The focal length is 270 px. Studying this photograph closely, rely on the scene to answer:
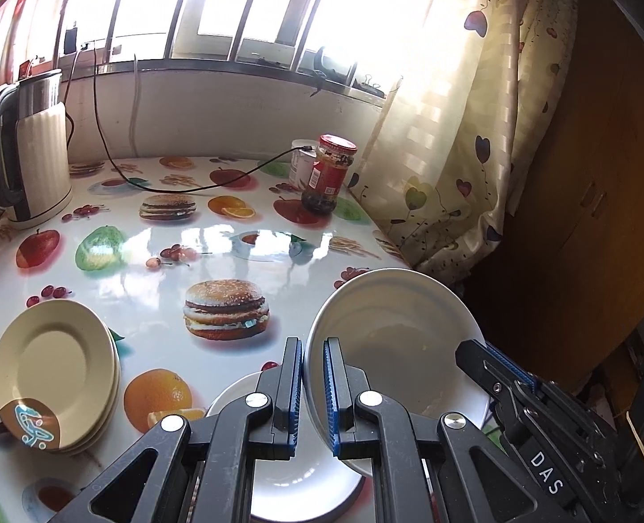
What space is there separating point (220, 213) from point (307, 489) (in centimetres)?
38.4

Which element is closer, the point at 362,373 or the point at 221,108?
the point at 362,373

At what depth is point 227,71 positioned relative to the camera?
0.445 meters

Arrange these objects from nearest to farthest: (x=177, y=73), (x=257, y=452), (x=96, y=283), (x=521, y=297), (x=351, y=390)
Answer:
(x=257, y=452), (x=351, y=390), (x=96, y=283), (x=177, y=73), (x=521, y=297)

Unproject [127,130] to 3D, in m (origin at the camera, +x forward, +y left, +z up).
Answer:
(0.429, 0.413, 0.292)

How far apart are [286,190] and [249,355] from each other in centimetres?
36.5

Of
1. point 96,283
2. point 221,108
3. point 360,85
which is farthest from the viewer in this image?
point 360,85

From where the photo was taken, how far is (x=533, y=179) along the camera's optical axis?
73.1cm

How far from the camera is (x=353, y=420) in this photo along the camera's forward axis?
71 millimetres

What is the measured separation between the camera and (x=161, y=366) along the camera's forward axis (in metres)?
0.206

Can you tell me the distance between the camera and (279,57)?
0.499 m

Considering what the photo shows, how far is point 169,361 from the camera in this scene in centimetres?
21.3

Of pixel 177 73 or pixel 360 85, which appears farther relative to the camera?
pixel 360 85

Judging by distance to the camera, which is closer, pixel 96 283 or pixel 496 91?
pixel 96 283

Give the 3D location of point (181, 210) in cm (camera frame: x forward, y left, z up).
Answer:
(38.1, 21.8, 8.2)

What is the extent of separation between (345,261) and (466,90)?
1.492 ft

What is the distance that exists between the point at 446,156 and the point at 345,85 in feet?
0.971

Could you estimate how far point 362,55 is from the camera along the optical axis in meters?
0.521

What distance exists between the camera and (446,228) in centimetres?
63.9

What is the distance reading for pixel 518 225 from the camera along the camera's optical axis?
795 millimetres

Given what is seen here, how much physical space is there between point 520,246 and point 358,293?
0.946 metres

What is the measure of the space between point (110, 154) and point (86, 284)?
39.1cm

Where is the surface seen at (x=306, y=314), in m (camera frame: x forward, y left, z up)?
(0.311, 0.017, -0.062)
